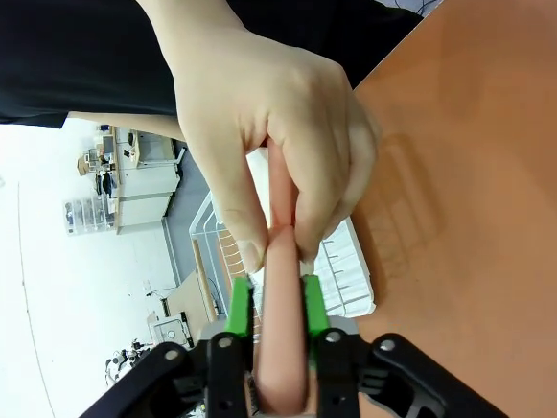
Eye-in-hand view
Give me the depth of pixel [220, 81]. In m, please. 0.182 m
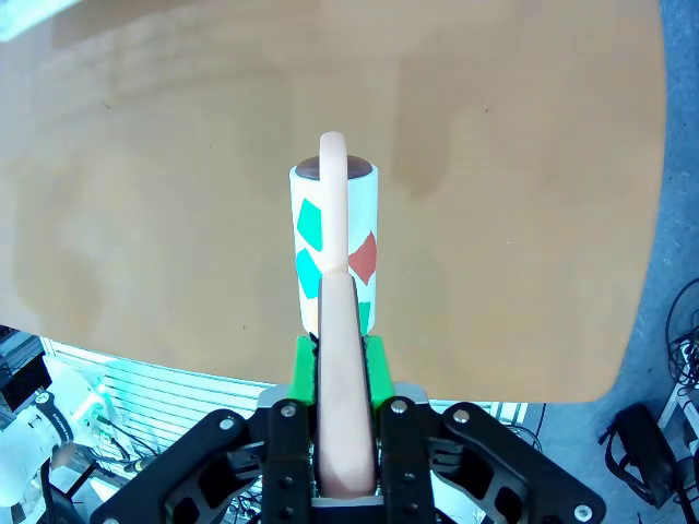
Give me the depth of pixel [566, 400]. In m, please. 0.441 m
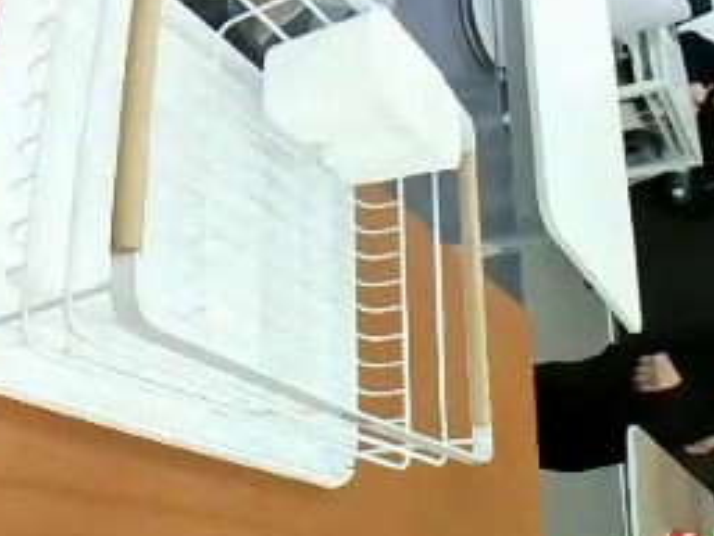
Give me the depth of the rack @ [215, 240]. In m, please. 0.721 m
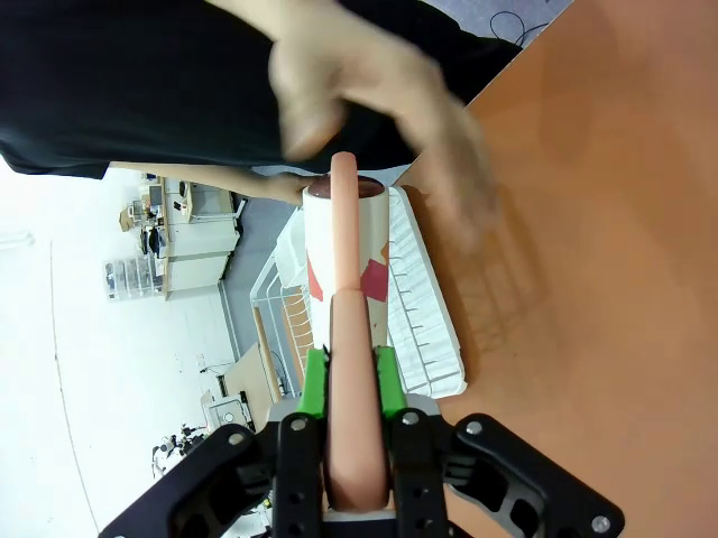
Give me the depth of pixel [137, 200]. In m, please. 5.219 m
